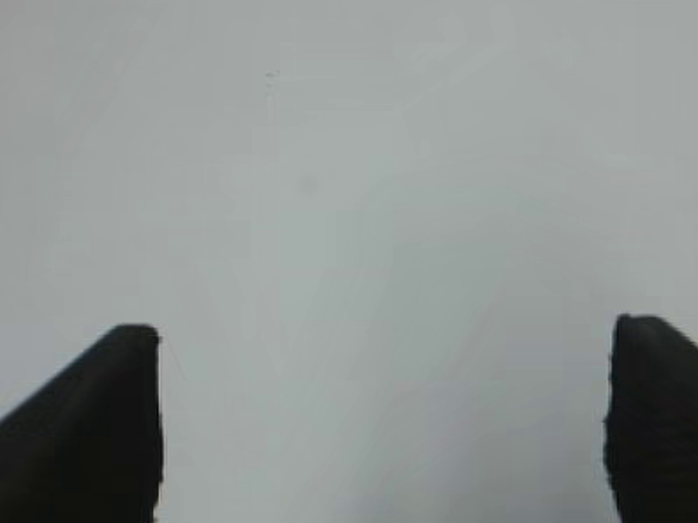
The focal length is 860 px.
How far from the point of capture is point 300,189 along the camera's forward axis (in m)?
0.44

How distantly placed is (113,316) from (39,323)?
0.03 meters

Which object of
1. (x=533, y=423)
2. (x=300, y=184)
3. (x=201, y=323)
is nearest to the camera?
(x=533, y=423)

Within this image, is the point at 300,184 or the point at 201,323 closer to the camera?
the point at 201,323

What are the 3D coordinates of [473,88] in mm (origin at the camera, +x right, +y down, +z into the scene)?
(68, -95, 469)

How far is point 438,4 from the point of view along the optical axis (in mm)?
508

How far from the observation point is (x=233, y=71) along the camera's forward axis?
48.7 cm

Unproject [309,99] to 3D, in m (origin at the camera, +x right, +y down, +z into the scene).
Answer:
(-0.022, -0.089, 0.472)

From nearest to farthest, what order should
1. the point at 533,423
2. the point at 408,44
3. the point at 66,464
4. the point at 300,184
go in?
the point at 66,464
the point at 533,423
the point at 300,184
the point at 408,44

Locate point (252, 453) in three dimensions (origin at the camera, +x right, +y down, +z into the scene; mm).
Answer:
(-39, 78, 364)

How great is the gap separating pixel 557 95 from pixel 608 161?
0.166ft

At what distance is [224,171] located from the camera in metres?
0.45

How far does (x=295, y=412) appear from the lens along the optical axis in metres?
0.37

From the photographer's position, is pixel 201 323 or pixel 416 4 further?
pixel 416 4

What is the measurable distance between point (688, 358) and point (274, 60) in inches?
16.37

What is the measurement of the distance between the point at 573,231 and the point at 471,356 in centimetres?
8.5

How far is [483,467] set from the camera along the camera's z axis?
1.163 feet

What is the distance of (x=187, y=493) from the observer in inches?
14.07

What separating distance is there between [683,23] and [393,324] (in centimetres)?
25.8

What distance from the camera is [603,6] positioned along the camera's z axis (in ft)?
1.64

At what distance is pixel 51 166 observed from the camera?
45.5cm

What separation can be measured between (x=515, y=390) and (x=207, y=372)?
0.440 feet
